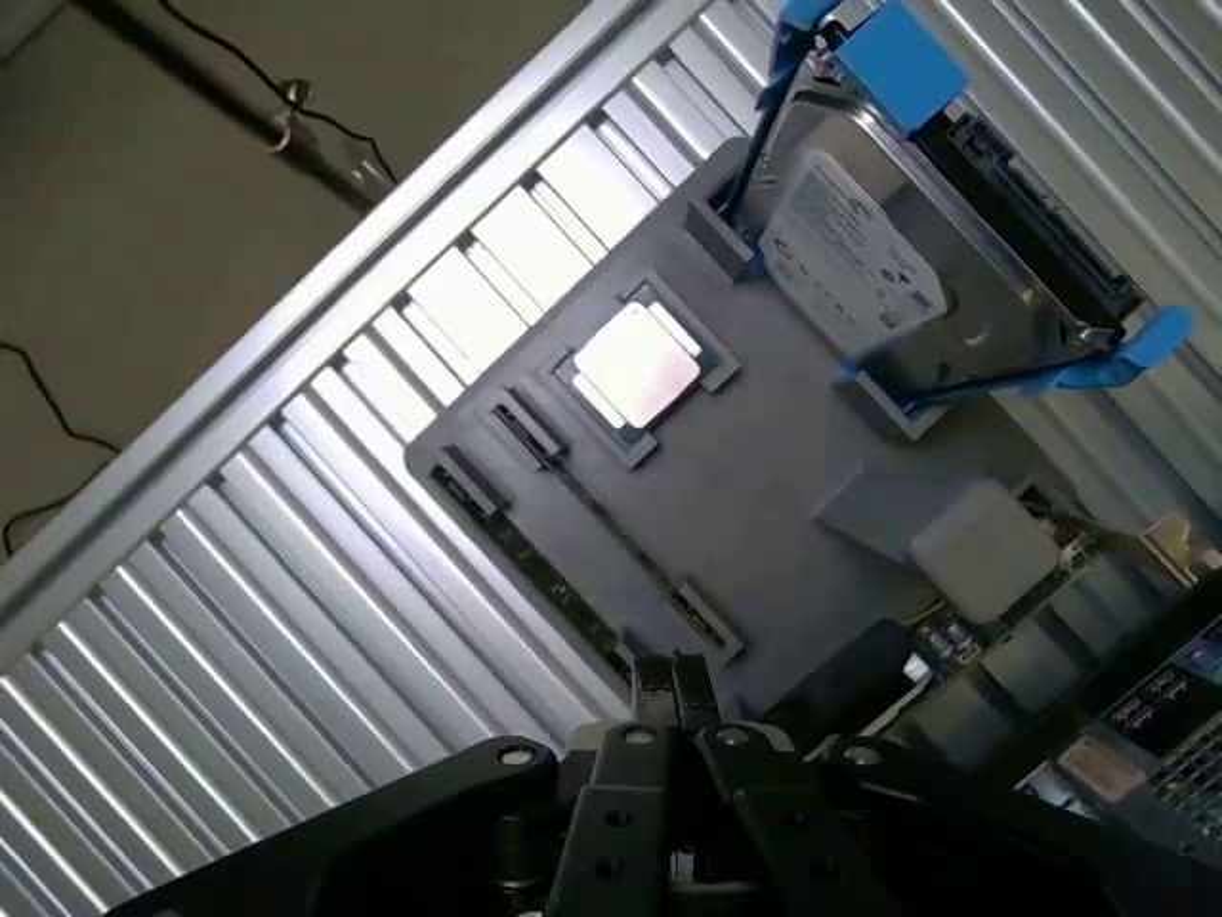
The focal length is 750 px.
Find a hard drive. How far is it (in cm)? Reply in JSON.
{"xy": [860, 249], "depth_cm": 22.6}
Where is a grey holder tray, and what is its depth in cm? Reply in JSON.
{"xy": [764, 495], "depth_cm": 32.2}
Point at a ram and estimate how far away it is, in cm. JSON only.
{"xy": [522, 551], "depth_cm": 31.5}
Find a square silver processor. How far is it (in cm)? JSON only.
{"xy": [638, 365], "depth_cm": 31.0}
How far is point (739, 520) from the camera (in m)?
0.32
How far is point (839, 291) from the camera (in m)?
0.26
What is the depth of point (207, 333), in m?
1.20
